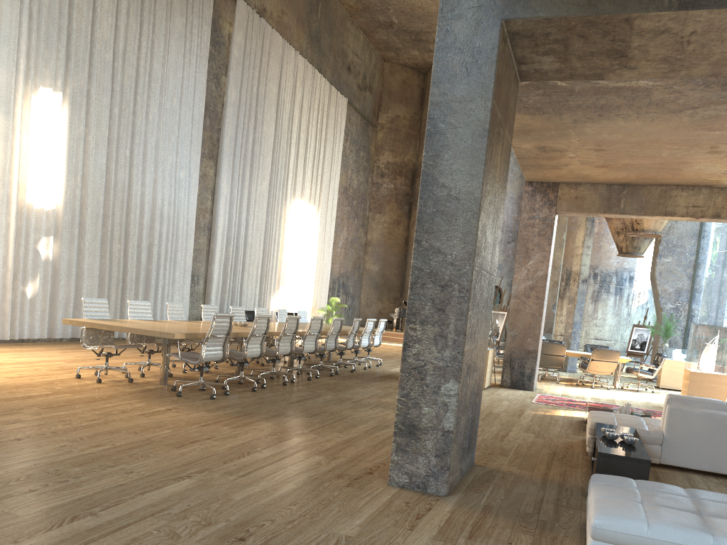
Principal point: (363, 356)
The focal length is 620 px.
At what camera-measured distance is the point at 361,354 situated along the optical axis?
16203 millimetres

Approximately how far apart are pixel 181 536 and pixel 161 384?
201 inches

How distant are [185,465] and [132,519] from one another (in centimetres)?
113

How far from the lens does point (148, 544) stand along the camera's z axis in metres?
3.10

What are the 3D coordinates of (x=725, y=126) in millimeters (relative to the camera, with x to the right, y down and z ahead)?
(4345, -2766, 7495)

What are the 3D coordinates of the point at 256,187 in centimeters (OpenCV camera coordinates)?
(-302, -478, 1762)

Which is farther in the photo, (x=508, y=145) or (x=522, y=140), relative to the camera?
(x=522, y=140)

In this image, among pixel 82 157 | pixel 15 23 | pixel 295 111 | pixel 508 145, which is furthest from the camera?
pixel 295 111

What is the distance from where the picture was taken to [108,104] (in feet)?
39.5

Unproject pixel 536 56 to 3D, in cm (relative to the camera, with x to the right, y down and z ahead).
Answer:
(129, -225, 466)

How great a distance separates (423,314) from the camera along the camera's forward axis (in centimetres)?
441

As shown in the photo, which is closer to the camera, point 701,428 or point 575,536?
point 575,536

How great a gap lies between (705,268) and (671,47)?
22178 millimetres

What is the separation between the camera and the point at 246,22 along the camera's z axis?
1619cm

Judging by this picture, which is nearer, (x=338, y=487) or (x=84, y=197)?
(x=338, y=487)

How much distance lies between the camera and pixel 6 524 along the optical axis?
316 centimetres

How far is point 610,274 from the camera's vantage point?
23573 mm

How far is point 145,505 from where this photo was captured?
363 cm

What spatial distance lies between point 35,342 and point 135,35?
6435mm

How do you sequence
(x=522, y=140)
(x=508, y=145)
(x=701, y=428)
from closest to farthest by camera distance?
1. (x=508, y=145)
2. (x=701, y=428)
3. (x=522, y=140)

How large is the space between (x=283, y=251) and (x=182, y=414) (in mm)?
13757

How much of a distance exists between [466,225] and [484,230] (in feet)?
0.88

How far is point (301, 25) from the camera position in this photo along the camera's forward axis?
1923 cm
